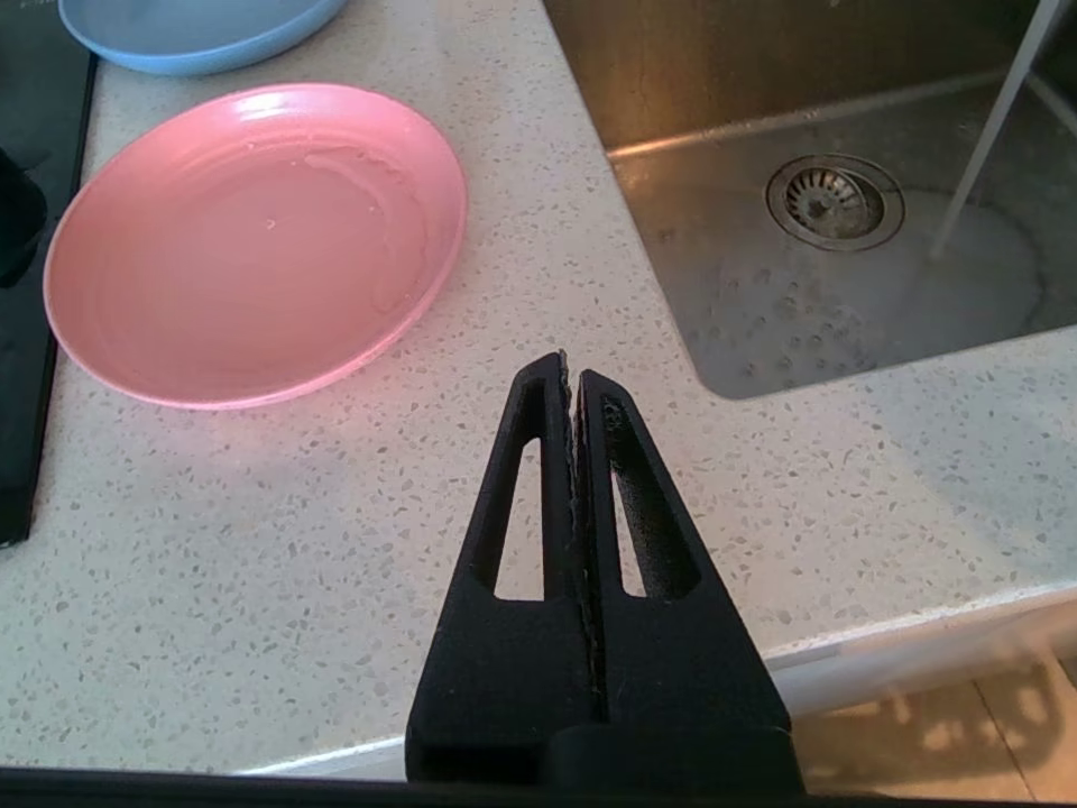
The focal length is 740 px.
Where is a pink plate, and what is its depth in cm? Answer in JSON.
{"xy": [255, 241], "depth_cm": 37.6}
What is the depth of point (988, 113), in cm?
66.4
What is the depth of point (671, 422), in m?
0.304
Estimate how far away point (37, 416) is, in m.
0.335
